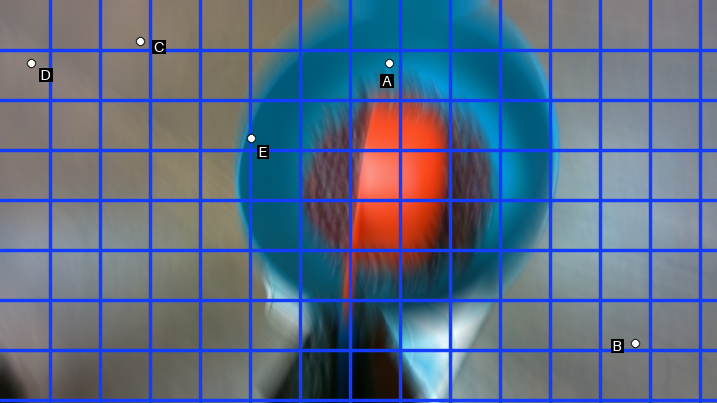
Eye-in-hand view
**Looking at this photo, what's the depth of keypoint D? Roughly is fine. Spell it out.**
five hundred thirty millimetres

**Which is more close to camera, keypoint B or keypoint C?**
keypoint B

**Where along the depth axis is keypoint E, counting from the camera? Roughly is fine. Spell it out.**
two hundred nineteen millimetres

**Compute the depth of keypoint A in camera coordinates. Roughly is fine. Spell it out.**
two hundred thirty millimetres

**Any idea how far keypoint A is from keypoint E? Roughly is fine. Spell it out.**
ninety-eight millimetres

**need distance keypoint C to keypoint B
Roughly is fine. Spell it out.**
five hundred forty-nine millimetres

